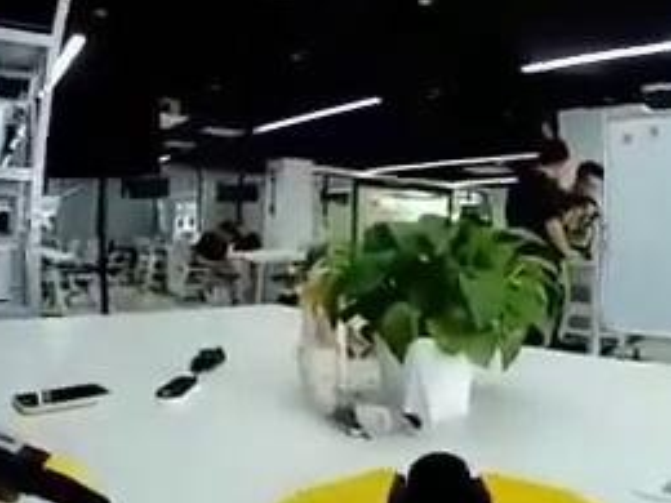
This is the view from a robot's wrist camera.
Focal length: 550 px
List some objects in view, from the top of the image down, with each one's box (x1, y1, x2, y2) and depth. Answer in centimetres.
green potted plant: [307, 217, 563, 426], 71.9 cm
smartphone: [13, 382, 108, 415], 72.6 cm

